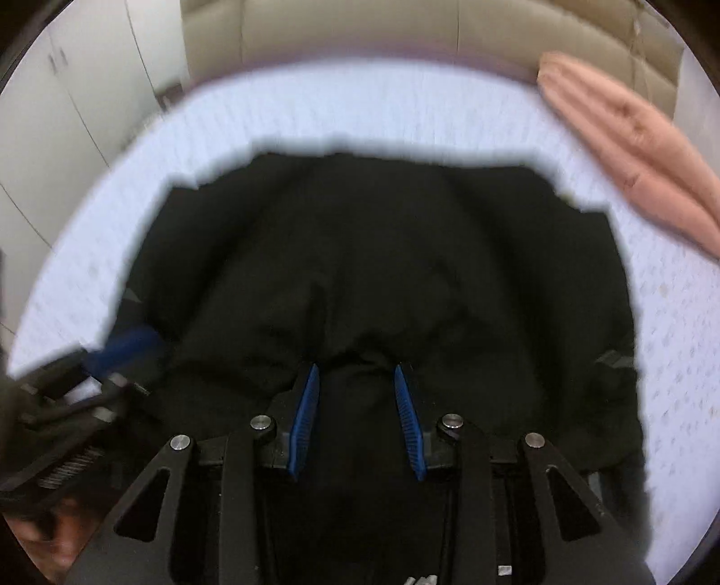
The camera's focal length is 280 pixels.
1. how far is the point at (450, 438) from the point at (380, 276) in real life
Straight line: 9.3 centimeters.
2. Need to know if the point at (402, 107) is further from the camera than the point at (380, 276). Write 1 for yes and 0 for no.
1
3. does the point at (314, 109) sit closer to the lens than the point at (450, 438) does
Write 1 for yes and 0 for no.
0
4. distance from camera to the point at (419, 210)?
About 15.4 centimeters.
